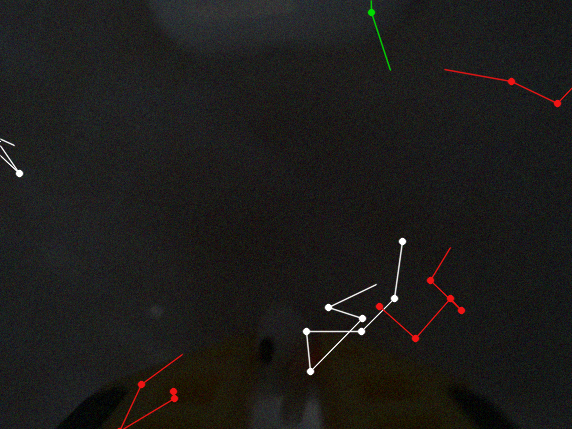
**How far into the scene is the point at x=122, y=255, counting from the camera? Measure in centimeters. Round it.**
10 cm

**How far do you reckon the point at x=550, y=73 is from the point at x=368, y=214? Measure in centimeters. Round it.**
5 cm

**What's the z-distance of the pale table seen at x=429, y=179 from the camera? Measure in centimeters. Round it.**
8 cm

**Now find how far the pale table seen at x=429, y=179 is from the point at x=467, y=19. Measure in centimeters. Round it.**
4 cm

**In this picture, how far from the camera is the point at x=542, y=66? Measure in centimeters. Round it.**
8 cm

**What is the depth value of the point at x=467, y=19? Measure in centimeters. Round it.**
8 cm

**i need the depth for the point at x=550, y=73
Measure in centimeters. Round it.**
8 cm

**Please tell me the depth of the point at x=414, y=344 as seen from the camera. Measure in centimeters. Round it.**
9 cm

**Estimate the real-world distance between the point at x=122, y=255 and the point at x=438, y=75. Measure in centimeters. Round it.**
9 cm

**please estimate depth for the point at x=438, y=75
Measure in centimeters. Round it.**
8 cm

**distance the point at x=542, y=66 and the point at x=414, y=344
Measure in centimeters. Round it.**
7 cm

